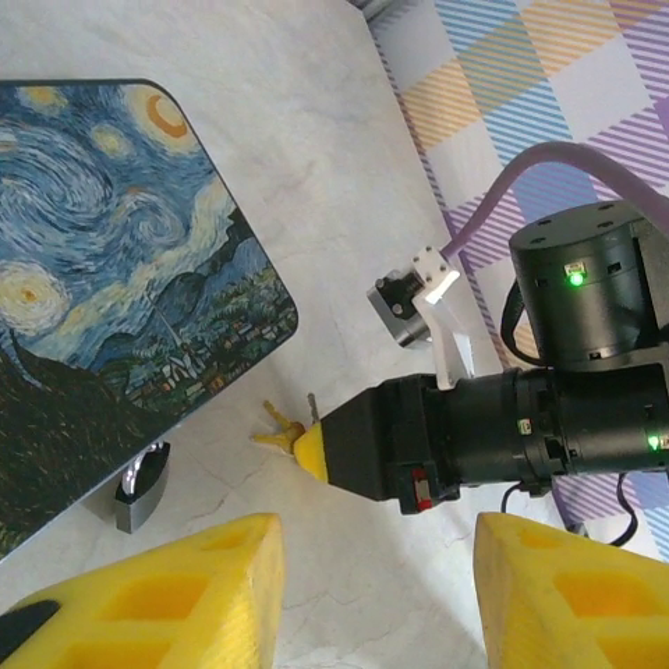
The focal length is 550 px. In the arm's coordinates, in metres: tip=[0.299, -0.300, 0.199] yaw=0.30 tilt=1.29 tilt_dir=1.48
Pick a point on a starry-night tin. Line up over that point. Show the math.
Starry-night tin: pixel (63, 308)
Going straight down, the gripper lands at: (68, 615)
Gap right in the image: about -0.032 m
Gap up in the image: about 0.082 m
Image right, in the arm's axes = (cos(yaw), sin(yaw)) = (cos(0.30), sin(0.30)) = (0.955, 0.296)
Image up, in the arm's axes = (-sin(yaw), cos(yaw)) = (-0.296, 0.955)
Move = gap right * image right + gap up * image up = -0.032 * (0.955, 0.296) + 0.082 * (-0.296, 0.955) = (-0.055, 0.069) m
New position = tip + move = (0.299, -0.300) + (-0.055, 0.069) = (0.244, -0.231) m
Distance to move = sqrt((-0.055)^2 + 0.069^2) = 0.088 m
Lined up already (within 0.02 m)? 0.088 >= 0.02, so no
